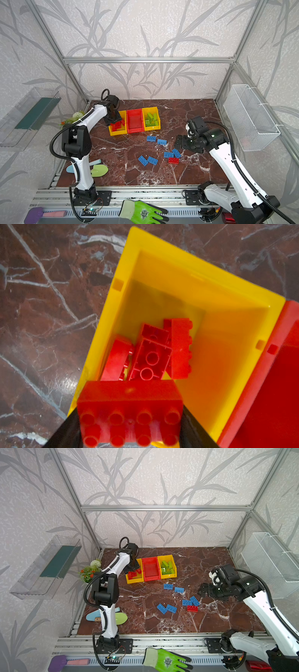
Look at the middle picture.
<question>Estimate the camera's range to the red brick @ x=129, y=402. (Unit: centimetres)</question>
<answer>7.2 cm</answer>
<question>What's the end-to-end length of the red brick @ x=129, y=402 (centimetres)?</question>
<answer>5.8 cm</answer>
